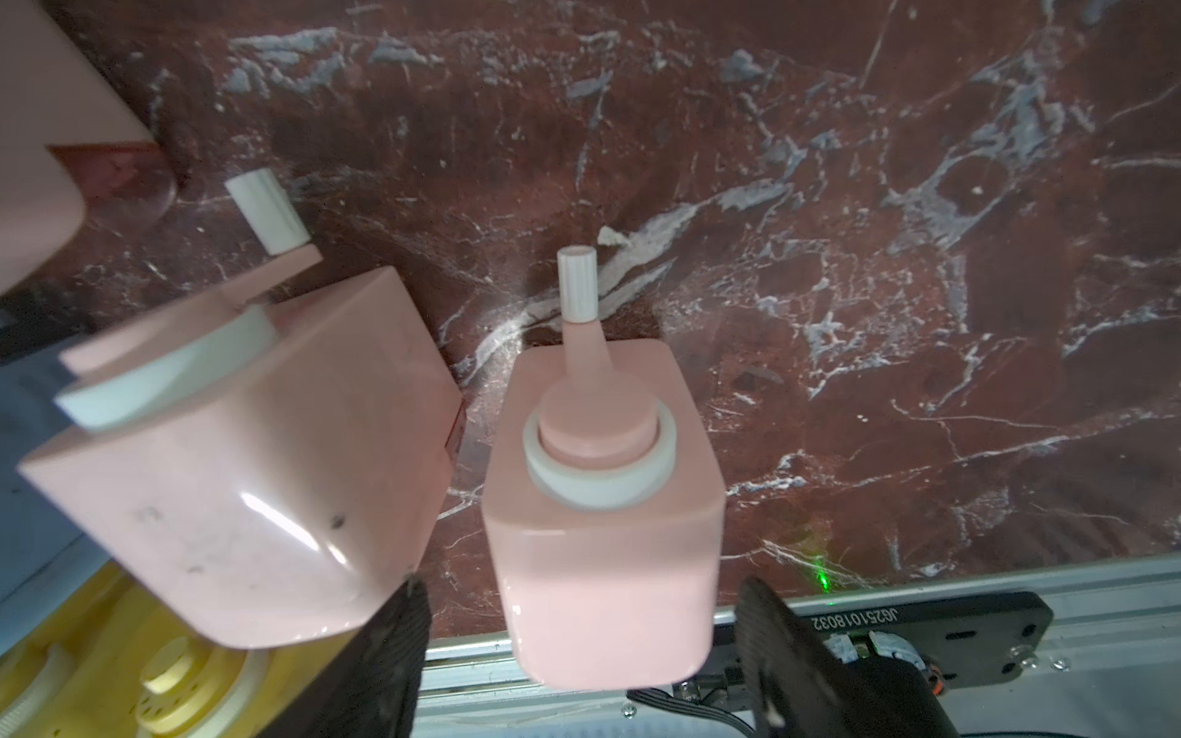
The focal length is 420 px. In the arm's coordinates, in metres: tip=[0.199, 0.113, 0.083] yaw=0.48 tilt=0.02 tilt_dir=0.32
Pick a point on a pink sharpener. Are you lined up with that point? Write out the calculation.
Pink sharpener: at (607, 511)
Where the gripper would land: (583, 599)
Gap right in the picture ~ 0.005 m
Gap up in the picture ~ 0.025 m
Picture right, in the arm's axes = (cos(yaw), sin(yaw)) = (cos(0.48), sin(0.48)) = (0.887, 0.462)
Picture up, in the arm's axes = (-sin(yaw), cos(yaw)) = (-0.462, 0.887)
Move = gap right * picture right + gap up * picture up = 0.005 * (0.887, 0.462) + 0.025 * (-0.462, 0.887) = (-0.007, 0.024) m
Target = tip + move = (0.199, 0.113) + (-0.007, 0.024) = (0.192, 0.137) m
Length of the move = sqrt((-0.007)**2 + 0.024**2) = 0.025 m
Lined up (within 0.02 m)? 0.025 >= 0.02, so no
